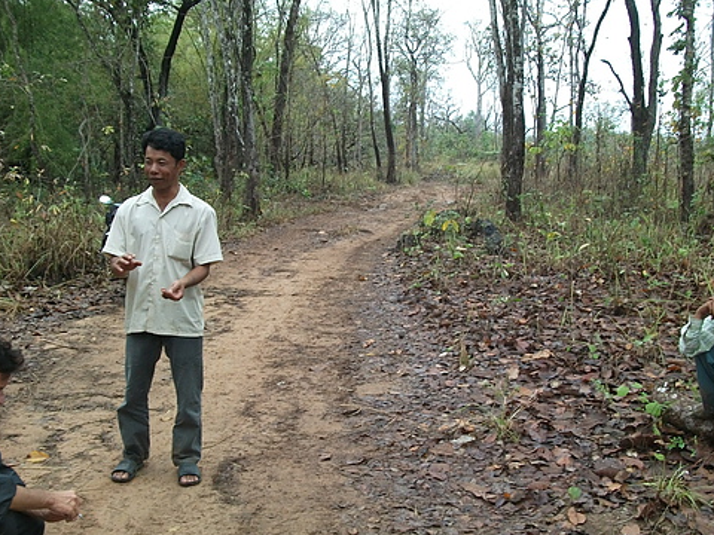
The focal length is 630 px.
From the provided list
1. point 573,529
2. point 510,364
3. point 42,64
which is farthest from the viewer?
point 42,64

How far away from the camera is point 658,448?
12.8 feet

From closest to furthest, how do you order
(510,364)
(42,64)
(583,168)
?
(510,364)
(583,168)
(42,64)

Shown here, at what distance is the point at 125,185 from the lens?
14.6 m

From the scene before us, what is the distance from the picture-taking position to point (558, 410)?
454cm

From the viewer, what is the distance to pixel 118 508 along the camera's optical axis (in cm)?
340

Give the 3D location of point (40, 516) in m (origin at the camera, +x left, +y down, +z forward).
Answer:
(1.30, 1.03, 2.51)

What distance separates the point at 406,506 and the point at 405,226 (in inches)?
465

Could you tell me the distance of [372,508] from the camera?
3532 millimetres

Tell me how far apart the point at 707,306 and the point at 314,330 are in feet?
13.8

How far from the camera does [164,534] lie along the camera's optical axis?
10.5 feet

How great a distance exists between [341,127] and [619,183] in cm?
1762

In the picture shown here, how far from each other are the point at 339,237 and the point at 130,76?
6.61 m

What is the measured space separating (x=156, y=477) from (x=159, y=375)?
1.93 metres

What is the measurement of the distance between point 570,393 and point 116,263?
3.37 metres

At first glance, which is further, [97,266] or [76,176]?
[76,176]

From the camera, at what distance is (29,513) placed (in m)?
2.47

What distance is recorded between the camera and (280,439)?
14.5 feet

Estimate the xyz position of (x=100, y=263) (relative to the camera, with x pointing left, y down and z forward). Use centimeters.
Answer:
(358, -5, 861)

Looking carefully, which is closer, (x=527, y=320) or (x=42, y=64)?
(x=527, y=320)

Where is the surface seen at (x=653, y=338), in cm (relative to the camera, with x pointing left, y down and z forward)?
(-257, 62, 555)

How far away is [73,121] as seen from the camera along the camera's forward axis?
57.9ft

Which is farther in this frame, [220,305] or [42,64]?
[42,64]
